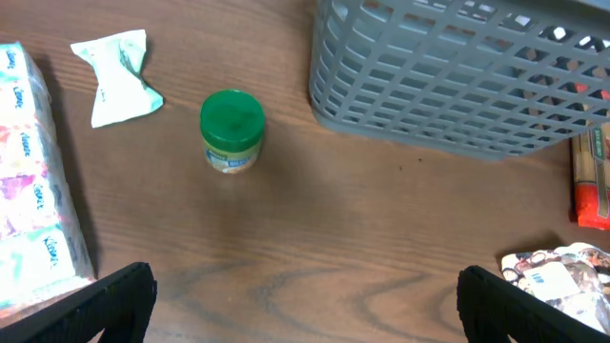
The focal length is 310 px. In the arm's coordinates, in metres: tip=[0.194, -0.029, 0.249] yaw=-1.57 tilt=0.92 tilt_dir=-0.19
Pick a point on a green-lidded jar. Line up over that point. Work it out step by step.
Green-lidded jar: at (232, 110)
Where the gripper would land: (245, 307)
Offset right in the picture ≈ -0.036 m
Offset up in the picture ≈ 0.185 m
Picture right, in the arm's axes = (cos(yaw), sin(yaw)) = (cos(-1.57), sin(-1.57)) = (0.001, -1.000)
Picture up, in the arm's axes = (-sin(yaw), cos(yaw)) = (1.000, 0.001)
Move = offset right × picture right + offset up × picture up = -0.036 × (0.001, -1.000) + 0.185 × (1.000, 0.001) = (0.185, 0.036) m
New position = tip + move = (0.194, -0.029) + (0.185, 0.036) = (0.379, 0.007) m
Distance to move = √(0.185² + 0.036²) = 0.188 m
Lined up before the move (within 0.02 m)? 0.188 ≥ 0.02, so no
